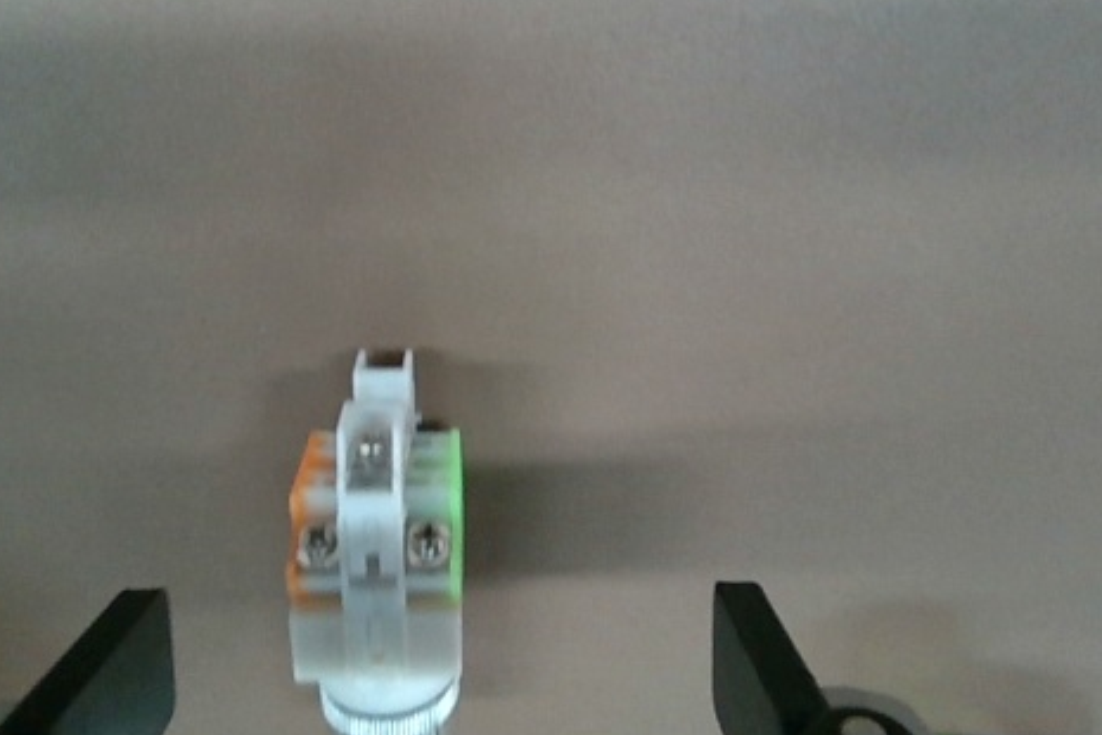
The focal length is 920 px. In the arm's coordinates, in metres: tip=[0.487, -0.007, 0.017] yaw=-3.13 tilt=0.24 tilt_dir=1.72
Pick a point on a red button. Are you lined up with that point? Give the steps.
Red button: pixel (375, 596)
Spot straight below the gripper: (447, 606)
Offset right in the image ≈ -0.012 m
Offset up in the image ≈ 0.006 m
Image right, in the arm's axes = (cos(yaw), sin(yaw)) = (cos(-3.13), sin(-3.13)) = (-1.000, -0.012)
Image up, in the arm's axes = (-sin(yaw), cos(yaw)) = (0.012, -1.000)
Move = offset right * image right + offset up * image up = -0.012 * (-1.000, -0.012) + 0.006 * (0.012, -1.000) = (0.012, -0.006) m
New position = tip + move = (0.487, -0.007) + (0.012, -0.006) = (0.499, -0.013) m
Length of the move = sqrt(0.012^2 + (-0.006)^2) = 0.013 m
Lined up (within 0.02 m)? 0.013 < 0.02, so yes
